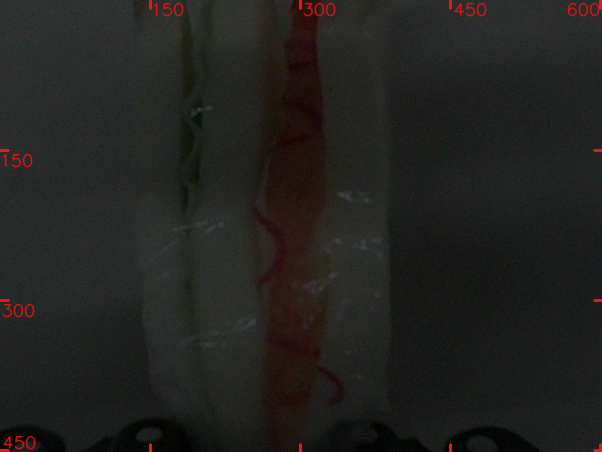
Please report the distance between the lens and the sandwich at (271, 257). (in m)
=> 0.121
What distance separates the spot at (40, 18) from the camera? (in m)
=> 0.199
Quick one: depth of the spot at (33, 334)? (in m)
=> 0.233
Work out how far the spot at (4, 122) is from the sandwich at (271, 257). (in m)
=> 0.127
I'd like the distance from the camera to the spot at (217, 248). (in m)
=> 0.122
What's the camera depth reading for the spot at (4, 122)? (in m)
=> 0.209
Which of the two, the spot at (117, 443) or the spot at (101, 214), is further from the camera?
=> spot at (101, 214)
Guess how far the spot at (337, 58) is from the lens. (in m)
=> 0.124
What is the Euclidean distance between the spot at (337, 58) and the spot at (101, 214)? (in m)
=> 0.121
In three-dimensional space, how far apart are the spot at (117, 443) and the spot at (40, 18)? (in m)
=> 0.133
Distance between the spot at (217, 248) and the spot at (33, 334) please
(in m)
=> 0.136
